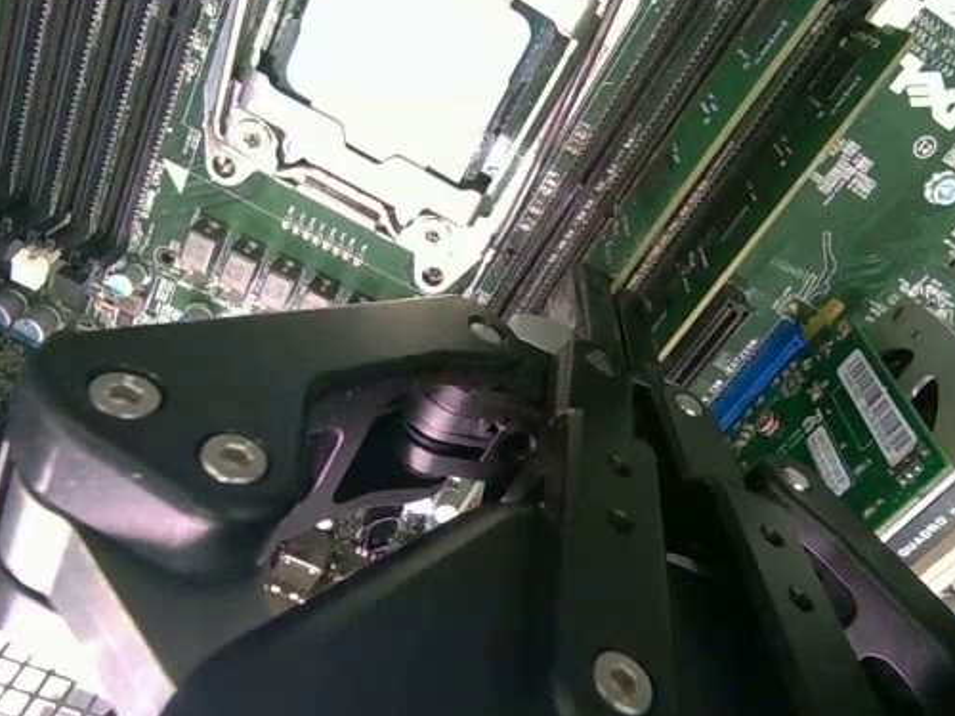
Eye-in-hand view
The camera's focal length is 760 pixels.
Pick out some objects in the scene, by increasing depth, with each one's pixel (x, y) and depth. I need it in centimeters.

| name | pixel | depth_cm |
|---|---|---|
| green RAM module | [839, 413] | 16.3 |
| blue silver capacitor | [132, 277] | 19.2 |
| blue silver capacitor | [39, 323] | 19.9 |

